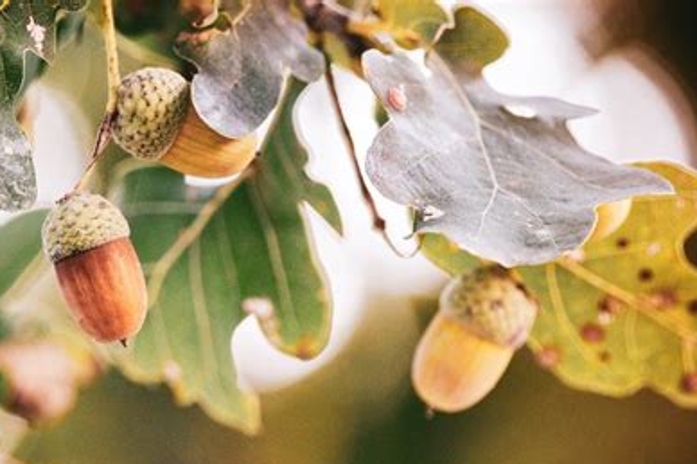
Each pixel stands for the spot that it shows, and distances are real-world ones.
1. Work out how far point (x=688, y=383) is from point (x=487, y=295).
7.0 cm.
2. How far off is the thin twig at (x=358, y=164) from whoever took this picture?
35.4 cm.
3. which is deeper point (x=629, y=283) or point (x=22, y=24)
Point (x=629, y=283).
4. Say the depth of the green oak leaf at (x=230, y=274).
43.2 cm.
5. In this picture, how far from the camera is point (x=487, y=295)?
38.9 cm.
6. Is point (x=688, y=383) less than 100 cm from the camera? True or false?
True.
